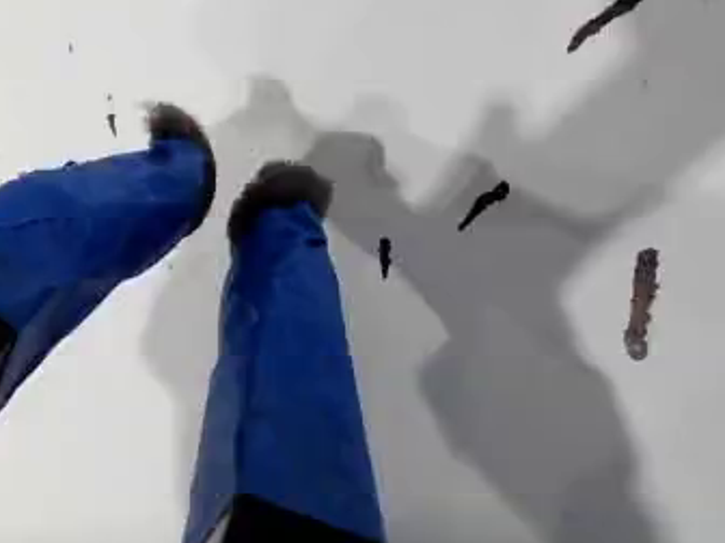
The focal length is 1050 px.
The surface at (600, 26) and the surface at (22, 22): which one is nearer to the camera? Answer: the surface at (600, 26)
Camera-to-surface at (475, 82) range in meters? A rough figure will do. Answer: roughly 0.18 meters
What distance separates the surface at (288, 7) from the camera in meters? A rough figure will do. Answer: roughly 0.19 meters
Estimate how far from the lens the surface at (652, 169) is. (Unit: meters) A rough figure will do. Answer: roughly 0.17 meters
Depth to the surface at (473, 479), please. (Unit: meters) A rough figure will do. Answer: roughly 0.20 meters
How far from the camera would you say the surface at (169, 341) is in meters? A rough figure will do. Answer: roughly 0.21 meters
